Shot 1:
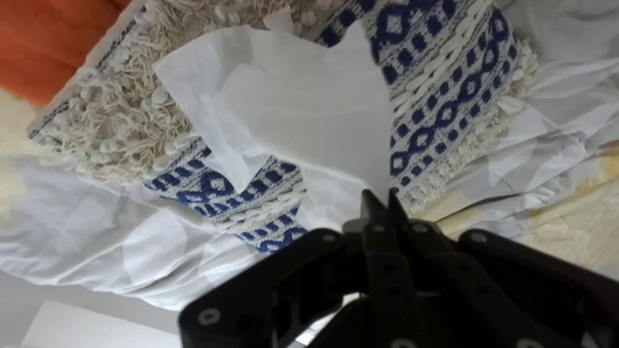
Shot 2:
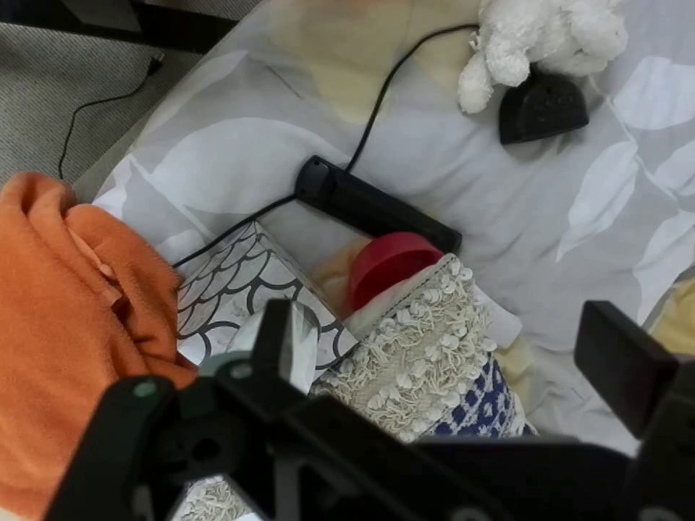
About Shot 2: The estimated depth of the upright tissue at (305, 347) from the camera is 16.5 inches.
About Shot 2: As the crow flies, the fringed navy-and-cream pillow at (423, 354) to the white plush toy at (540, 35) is 13.5 inches.
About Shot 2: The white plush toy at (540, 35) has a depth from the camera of 21.5 inches.
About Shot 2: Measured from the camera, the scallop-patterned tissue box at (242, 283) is 17.0 inches away.
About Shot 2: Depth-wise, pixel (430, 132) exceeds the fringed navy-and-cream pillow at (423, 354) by 3.2 inches.
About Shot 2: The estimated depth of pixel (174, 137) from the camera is 20.5 inches.
